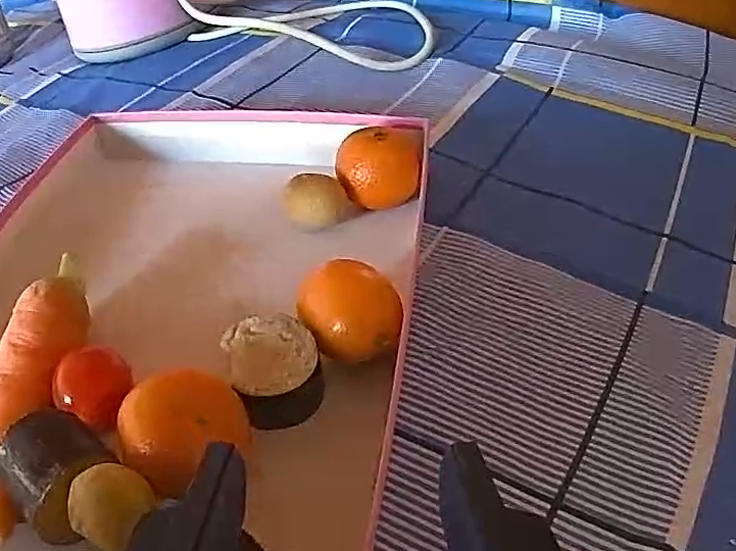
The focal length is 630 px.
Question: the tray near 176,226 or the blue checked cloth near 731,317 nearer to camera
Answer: the blue checked cloth

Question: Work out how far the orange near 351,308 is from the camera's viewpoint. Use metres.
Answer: about 0.205 metres

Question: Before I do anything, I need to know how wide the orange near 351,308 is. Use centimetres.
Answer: about 3.1 centimetres

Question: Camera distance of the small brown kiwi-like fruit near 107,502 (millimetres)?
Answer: about 151 millimetres

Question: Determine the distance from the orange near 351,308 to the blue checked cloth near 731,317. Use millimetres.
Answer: about 163 millimetres

